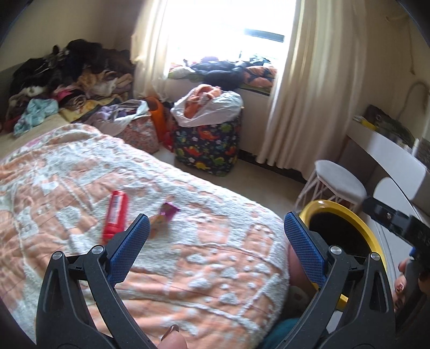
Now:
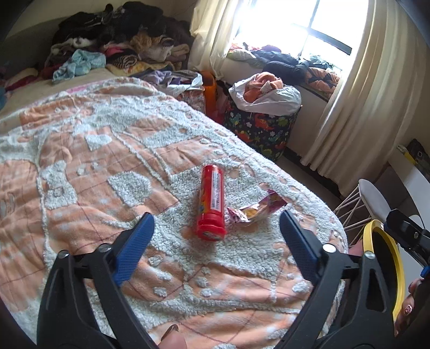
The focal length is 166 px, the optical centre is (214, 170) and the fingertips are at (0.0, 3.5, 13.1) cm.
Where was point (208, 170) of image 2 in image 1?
[113, 195]
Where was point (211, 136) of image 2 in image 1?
[128, 165]
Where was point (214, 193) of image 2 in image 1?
[115, 212]
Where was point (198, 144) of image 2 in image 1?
[115, 175]
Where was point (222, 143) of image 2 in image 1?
[135, 169]
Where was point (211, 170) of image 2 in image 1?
[115, 195]
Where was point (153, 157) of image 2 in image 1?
[82, 193]
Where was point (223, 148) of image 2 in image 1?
[135, 173]
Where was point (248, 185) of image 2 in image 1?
[154, 200]
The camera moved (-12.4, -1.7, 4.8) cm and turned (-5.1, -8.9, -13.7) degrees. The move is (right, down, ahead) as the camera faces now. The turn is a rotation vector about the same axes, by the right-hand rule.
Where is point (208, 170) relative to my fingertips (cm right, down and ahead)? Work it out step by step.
Match in image 1: (113, 195)
Lens distortion: too large to triangulate
Depth ≈ 21.2 cm
Right of the camera = (x - centre x) * depth / focal length = (208 - 214) * 21.2 / 166 = -0.8 cm
Down from the camera = (y - centre y) * depth / focal length = (170 - 170) * 21.2 / 166 = 0.0 cm
Offset = (right, down, depth) - fingertips = (-0.8, 0.0, 21.2) - (0.0, 3.5, 13.1) = (-0.8, -3.5, 8.1) cm
Between the fingers? no
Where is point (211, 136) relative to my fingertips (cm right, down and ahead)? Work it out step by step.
Match in image 1: (128, 165)
Lens distortion: too large to triangulate
Depth ≈ 31.4 cm
Right of the camera ≈ -0.7 cm
Down from the camera ≈ -6.6 cm
Offset = (right, down, depth) - fingertips = (-0.7, -6.6, 31.4) - (0.0, 3.5, 13.1) = (-0.7, -10.1, 18.3) cm
Between the fingers? no
